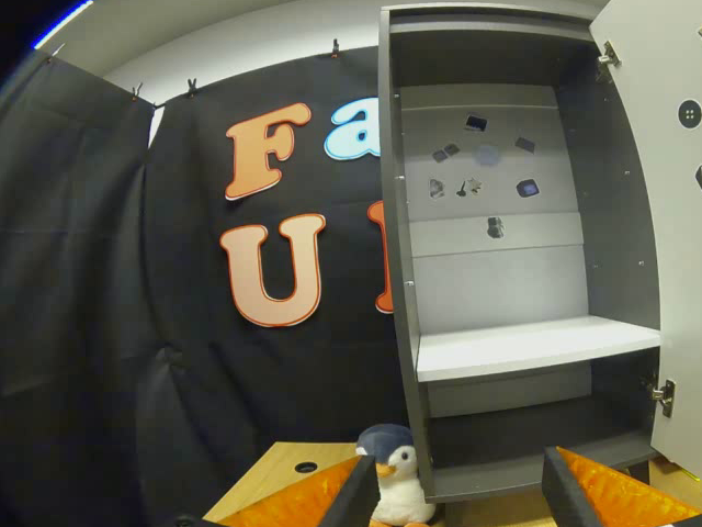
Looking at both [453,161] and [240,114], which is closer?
[453,161]

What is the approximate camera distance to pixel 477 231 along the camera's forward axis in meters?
0.67

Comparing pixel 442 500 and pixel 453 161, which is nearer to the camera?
pixel 442 500

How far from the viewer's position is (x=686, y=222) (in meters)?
0.27

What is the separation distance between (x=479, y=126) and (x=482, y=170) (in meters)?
0.12

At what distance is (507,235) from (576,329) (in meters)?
0.26

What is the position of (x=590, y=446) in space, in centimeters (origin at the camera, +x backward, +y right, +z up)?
(-38.1, 34.7, -32.0)

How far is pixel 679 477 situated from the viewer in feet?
0.99

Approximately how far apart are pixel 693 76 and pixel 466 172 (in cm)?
51.3

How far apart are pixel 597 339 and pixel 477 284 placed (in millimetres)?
295

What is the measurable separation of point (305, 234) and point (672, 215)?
0.81 m

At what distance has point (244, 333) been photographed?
96.6cm

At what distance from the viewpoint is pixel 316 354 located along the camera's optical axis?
0.92m

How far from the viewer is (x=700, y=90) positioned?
0.19 metres

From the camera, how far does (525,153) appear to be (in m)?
0.67

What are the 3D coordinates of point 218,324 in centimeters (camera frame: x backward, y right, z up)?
(-99.4, -40.4, -18.6)

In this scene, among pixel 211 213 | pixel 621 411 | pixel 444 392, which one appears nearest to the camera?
pixel 621 411

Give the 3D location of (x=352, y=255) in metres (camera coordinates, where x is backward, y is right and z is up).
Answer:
(-0.904, 0.003, 0.024)

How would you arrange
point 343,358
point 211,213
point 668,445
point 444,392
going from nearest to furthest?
point 668,445 < point 444,392 < point 343,358 < point 211,213

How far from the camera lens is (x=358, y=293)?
89.4cm

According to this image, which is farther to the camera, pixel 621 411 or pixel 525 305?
pixel 525 305

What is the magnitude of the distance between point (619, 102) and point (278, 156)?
0.87m

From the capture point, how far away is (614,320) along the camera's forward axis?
19.38 inches
